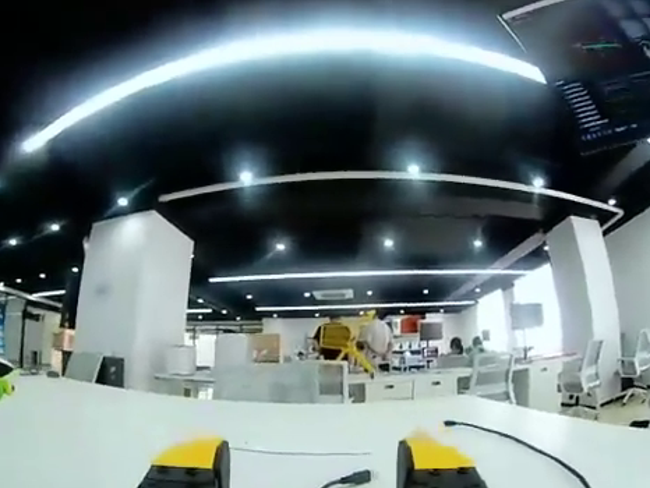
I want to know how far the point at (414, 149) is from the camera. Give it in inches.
110.6 in
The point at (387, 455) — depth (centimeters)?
38.1 cm
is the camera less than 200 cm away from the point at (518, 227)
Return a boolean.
False
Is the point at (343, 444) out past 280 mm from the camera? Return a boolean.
True
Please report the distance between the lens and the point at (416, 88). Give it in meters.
2.116 m
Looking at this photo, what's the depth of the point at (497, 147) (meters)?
2.564 m
